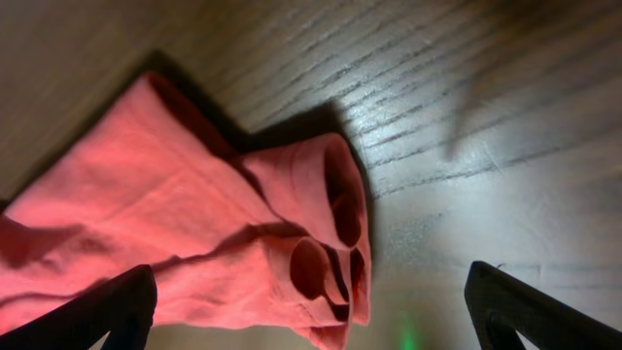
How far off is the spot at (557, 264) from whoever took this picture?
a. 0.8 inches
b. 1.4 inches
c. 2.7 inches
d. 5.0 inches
d.
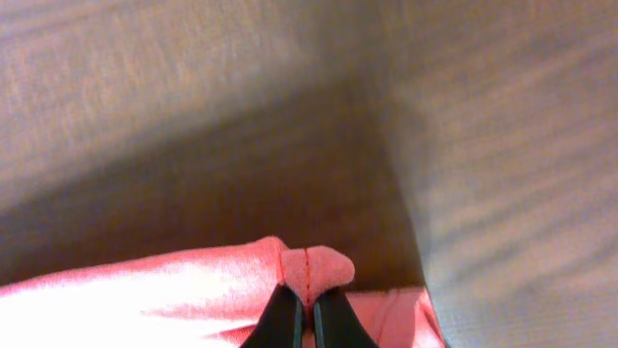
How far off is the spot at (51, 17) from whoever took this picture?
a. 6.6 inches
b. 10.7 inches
a.
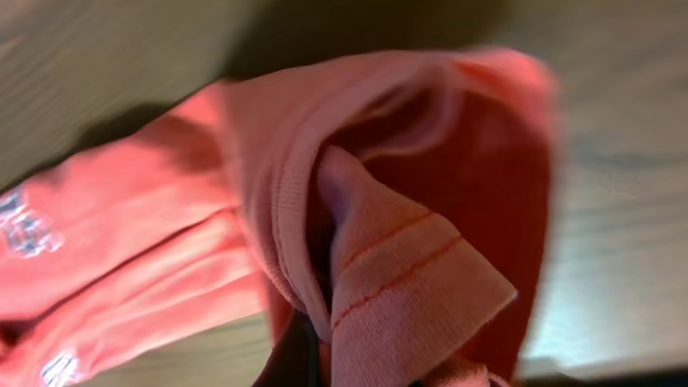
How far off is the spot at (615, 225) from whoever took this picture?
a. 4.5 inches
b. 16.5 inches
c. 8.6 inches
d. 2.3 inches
c.
